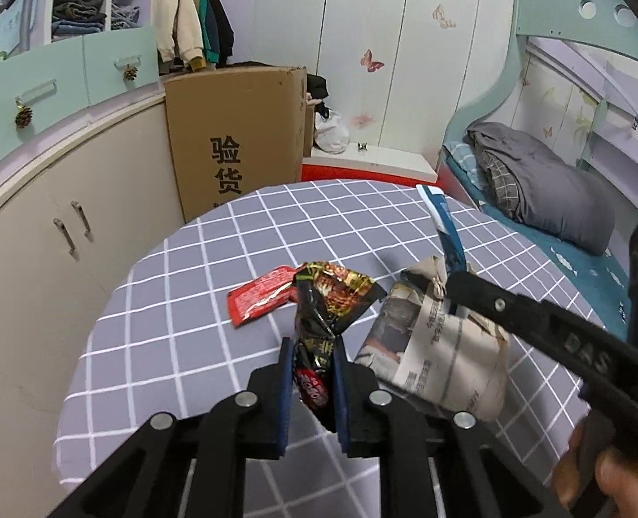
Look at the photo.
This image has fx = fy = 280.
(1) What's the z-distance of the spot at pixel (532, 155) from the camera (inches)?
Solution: 39.0
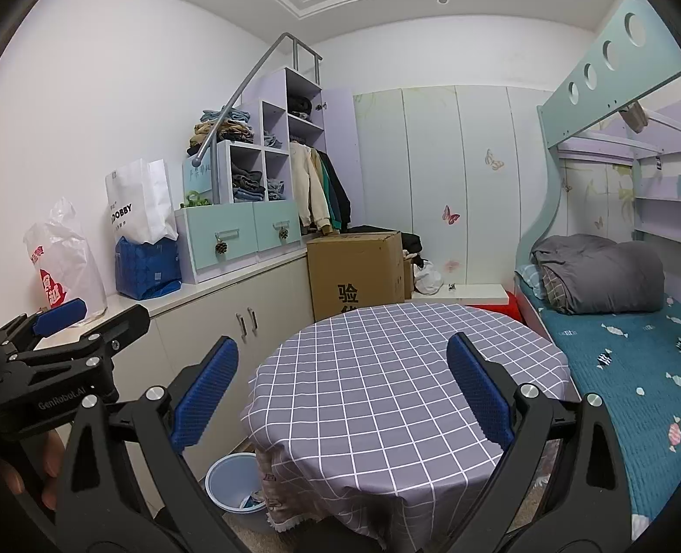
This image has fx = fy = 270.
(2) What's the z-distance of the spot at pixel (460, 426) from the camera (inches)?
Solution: 11.2
